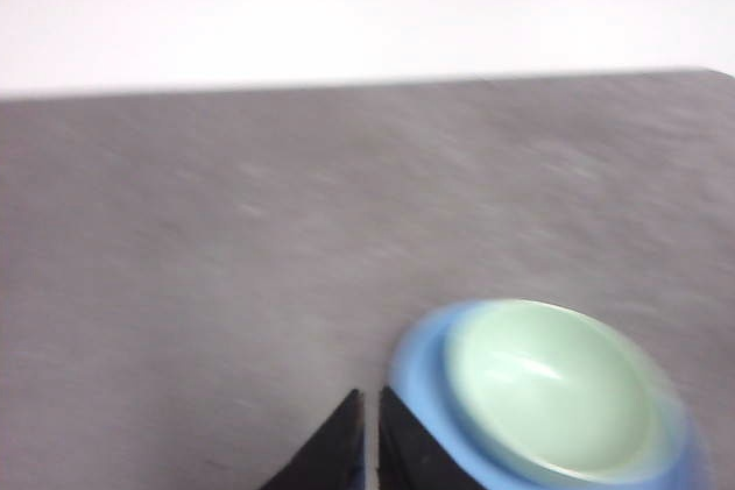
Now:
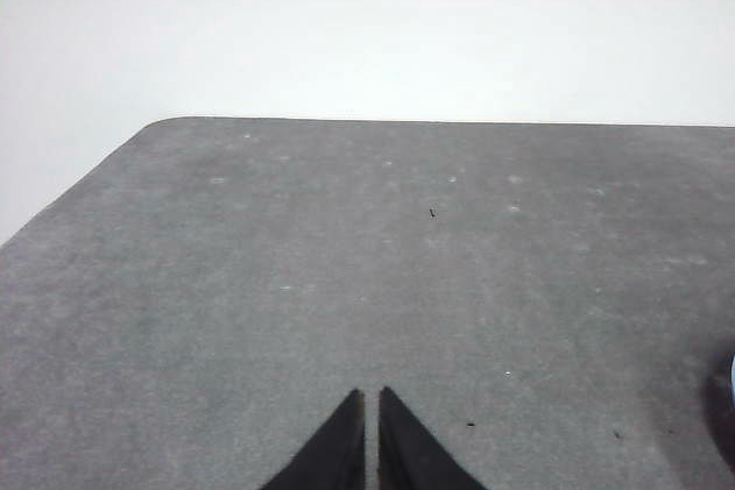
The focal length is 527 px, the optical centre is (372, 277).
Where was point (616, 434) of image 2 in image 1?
hidden
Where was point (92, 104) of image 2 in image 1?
out of view
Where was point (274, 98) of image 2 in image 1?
out of view
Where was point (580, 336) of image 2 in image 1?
[304, 353]
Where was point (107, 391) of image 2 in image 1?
out of view
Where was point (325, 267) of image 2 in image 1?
[67, 322]
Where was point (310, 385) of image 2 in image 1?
[64, 466]
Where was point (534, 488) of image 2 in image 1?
out of view
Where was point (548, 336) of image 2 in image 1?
[278, 359]
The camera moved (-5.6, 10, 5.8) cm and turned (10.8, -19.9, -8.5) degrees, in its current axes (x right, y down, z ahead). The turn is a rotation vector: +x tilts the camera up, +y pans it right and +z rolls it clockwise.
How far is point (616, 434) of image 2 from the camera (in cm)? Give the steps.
In image 1: hidden, so can't triangulate
Depth by eye ~ 26.7 cm
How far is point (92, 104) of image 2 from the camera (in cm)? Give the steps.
In image 1: out of view, so can't triangulate
Depth by eye ~ 69.0 cm
